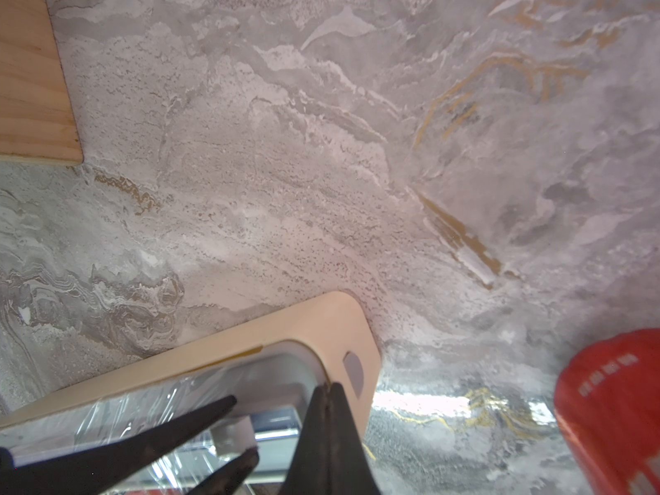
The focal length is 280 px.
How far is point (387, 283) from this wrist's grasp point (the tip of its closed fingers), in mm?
68

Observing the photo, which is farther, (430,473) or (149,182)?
(149,182)

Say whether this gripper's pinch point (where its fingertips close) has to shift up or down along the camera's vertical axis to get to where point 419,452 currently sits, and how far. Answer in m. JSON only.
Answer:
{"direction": "down", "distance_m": 0.056}

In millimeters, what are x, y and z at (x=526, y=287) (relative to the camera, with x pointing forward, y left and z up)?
(126, -88, -17)

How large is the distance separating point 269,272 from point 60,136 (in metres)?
0.190

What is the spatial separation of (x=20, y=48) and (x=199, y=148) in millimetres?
148

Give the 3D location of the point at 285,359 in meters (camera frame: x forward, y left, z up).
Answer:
(0.101, 0.016, -0.038)

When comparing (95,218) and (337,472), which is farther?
(95,218)

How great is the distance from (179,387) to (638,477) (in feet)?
0.494

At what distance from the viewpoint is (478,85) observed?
12.1 cm

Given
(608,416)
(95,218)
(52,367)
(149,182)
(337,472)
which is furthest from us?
(52,367)

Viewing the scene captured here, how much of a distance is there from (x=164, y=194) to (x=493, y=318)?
0.212 meters

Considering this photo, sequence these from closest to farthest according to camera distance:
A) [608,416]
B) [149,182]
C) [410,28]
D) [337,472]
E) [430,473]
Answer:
[337,472]
[608,416]
[410,28]
[430,473]
[149,182]

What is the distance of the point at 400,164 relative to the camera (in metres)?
0.136

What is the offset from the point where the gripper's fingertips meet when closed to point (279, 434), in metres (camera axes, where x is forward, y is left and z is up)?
(0.005, 0.017, -0.014)

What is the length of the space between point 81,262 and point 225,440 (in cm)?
22.6

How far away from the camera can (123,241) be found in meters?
0.213

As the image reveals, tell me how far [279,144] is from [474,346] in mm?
142

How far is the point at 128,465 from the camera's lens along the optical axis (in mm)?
76

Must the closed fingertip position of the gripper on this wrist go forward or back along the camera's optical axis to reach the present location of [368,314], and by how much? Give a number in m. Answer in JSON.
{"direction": "forward", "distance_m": 0.057}

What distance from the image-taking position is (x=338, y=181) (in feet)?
0.485

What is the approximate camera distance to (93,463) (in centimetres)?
7.4

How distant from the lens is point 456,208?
13.1 centimetres

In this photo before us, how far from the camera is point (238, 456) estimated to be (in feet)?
0.308

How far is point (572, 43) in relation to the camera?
0.108 metres

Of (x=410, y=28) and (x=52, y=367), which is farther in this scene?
(x=52, y=367)

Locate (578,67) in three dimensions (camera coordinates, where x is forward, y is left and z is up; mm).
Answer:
(109, -97, 66)
